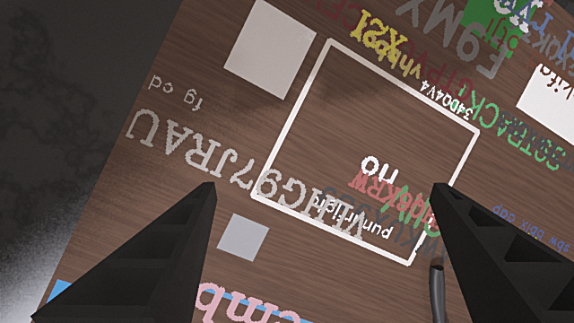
> Does the surface at (424,5) or the surface at (94,84) sit farther from the camera?
Of the surface at (424,5) and the surface at (94,84), the one sitting further away is the surface at (424,5).
> Distance between the surface at (19,27) and the surface at (19,162) please
Measure in m. A rough figure will do.
The straight-line distance between the surface at (19,27) and the surface at (19,162) is 0.06 meters.
> What's the camera depth reading for the surface at (19,162)? Measure in m. A rough figure will do.
The depth of the surface at (19,162) is 0.15 meters.
> Can you tell me whether the surface at (474,17) or the surface at (215,24) is closer to the camera?
The surface at (474,17) and the surface at (215,24) differ in depth, and the closer of them is the surface at (215,24).
